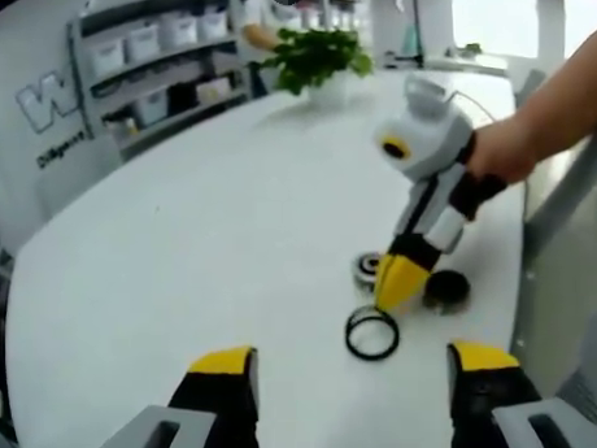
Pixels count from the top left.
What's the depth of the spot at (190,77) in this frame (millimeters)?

About 2357 millimeters.

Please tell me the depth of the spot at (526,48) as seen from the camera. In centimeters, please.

The depth is 266.1 centimeters.

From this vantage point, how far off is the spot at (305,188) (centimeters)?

I'd say 44.1 centimeters.

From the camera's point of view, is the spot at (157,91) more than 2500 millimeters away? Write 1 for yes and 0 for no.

0

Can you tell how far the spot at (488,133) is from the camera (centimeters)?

Roughly 19.3 centimeters from the viewpoint.

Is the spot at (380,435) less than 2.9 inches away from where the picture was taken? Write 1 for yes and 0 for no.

0

